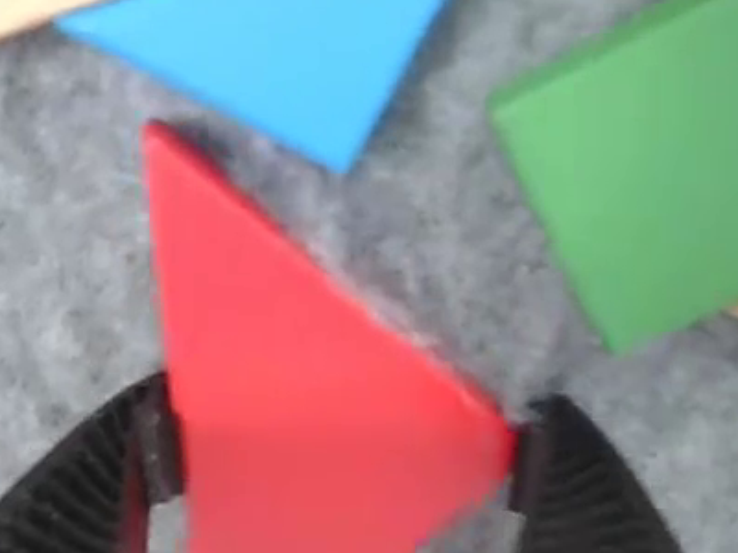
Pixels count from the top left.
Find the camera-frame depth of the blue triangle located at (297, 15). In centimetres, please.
approx. 8.5 centimetres
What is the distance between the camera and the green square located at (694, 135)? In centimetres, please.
approx. 9.6 centimetres
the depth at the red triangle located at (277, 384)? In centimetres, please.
approx. 11.0 centimetres
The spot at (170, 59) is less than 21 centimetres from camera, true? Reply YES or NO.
YES
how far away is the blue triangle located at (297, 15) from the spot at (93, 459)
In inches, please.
approx. 2.3 inches
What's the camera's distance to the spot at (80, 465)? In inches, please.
approx. 4.0 inches
